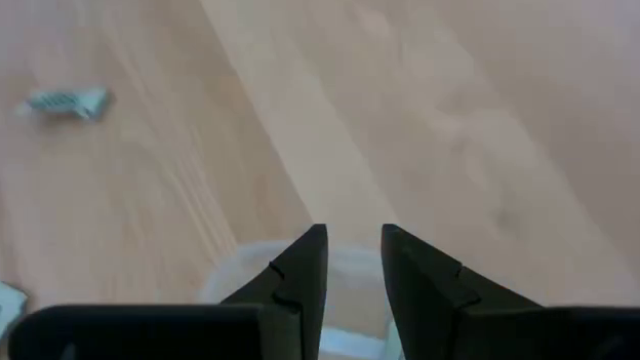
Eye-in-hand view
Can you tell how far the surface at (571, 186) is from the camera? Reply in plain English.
Approximately 7.4 inches.
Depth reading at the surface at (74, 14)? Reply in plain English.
I'd estimate 10.3 inches.
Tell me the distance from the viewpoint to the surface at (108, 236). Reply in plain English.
The surface at (108, 236) sits about 8.5 inches away.
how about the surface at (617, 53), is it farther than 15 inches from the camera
Nope.
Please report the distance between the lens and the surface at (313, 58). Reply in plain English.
Its depth is about 9.0 inches.
